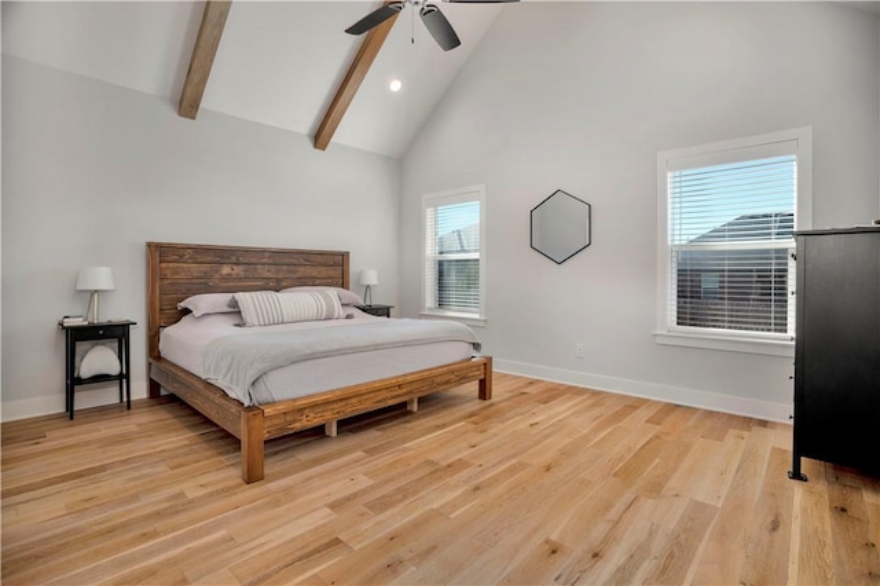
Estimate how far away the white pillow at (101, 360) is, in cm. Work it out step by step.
Endpoints: (78, 367), (120, 367)
Physical size ~ 33.2 cm
Size in pixels = 120 - 78 = 42 px
Focal length ~ 440 px
Depth = focal length * physical size / size in pixels = 440 * 33.2 / 42 = 347.8 cm
